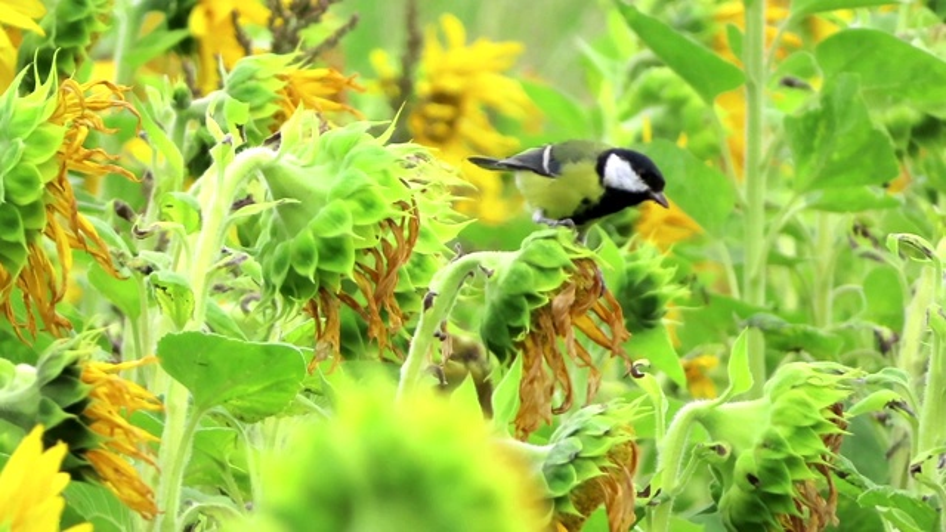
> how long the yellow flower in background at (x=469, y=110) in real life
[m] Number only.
0.18
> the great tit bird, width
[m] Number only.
0.07
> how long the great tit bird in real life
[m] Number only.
0.15
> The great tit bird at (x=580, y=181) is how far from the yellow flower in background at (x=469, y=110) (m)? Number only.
0.22
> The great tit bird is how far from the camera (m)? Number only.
1.88
